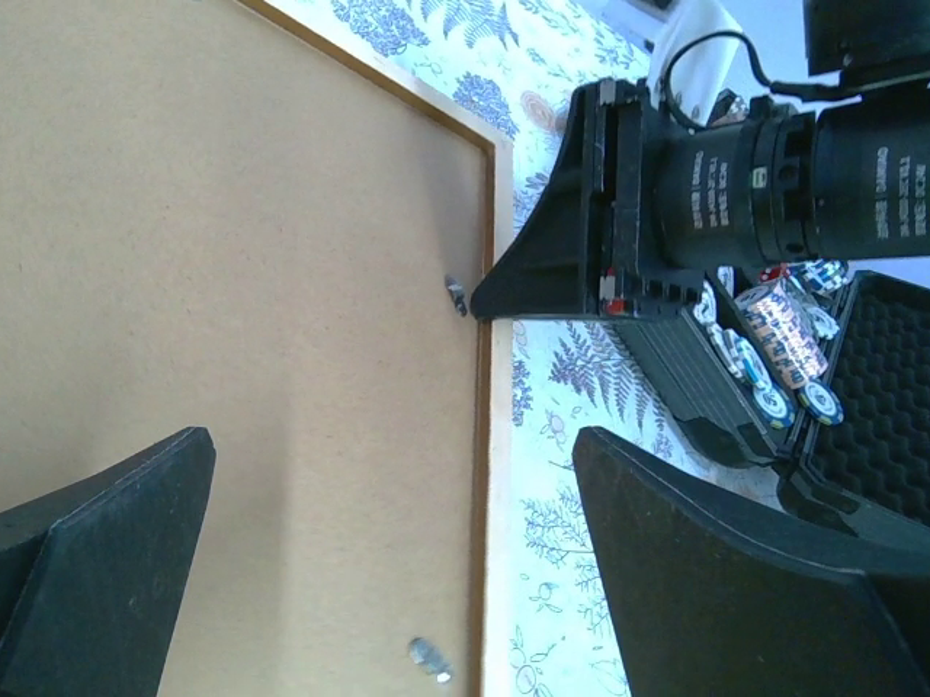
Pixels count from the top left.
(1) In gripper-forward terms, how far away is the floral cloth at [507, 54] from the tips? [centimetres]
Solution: Approximately 40.1 cm.
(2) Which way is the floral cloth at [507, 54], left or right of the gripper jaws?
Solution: Right.
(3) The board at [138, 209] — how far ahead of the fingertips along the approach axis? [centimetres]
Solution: Approximately 12.8 cm.
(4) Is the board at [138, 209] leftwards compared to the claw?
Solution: Yes.
